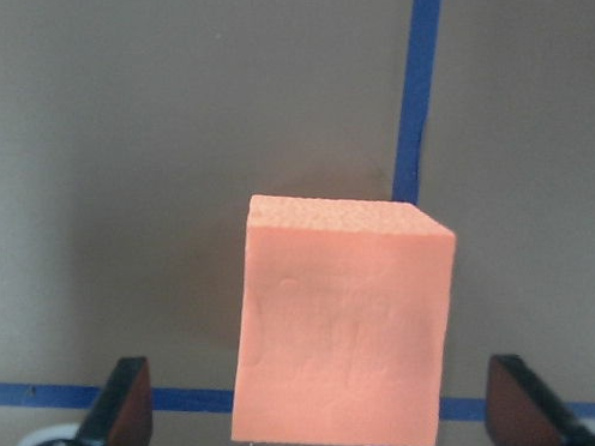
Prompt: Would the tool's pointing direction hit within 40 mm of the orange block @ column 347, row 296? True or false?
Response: True

